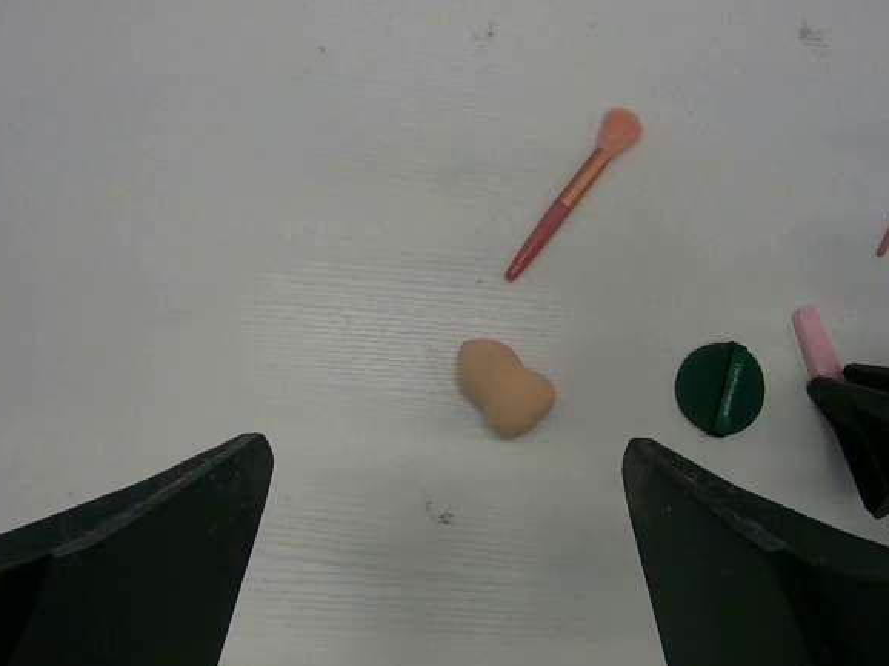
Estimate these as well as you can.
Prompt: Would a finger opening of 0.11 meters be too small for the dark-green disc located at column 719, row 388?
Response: no

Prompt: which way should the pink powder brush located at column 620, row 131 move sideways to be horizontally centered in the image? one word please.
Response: left

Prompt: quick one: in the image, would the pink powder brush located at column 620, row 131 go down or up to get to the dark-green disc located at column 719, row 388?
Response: down

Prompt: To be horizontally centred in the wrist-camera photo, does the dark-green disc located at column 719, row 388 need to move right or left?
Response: left

